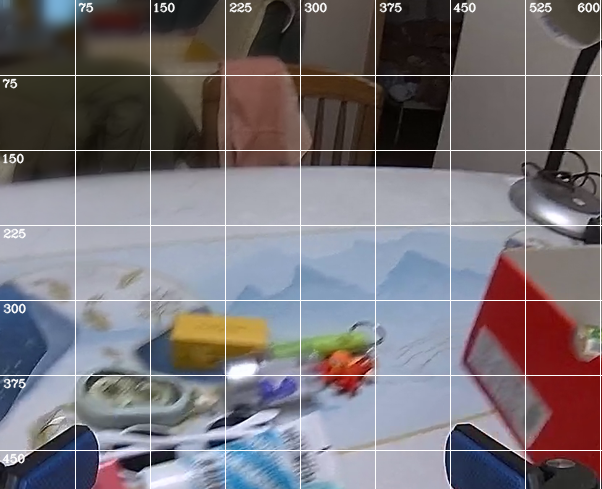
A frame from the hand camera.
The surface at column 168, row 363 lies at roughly 40.1 cm from the camera.
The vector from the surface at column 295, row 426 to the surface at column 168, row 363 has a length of 12.5 cm.
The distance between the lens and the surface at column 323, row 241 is 59.9 cm.
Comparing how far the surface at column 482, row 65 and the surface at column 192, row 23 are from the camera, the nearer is the surface at column 482, row 65.
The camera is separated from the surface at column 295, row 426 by 32.9 cm.
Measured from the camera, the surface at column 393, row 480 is 33.1 cm away.
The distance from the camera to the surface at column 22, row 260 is 49.6 cm.
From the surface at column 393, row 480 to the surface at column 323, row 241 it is 31.3 cm.
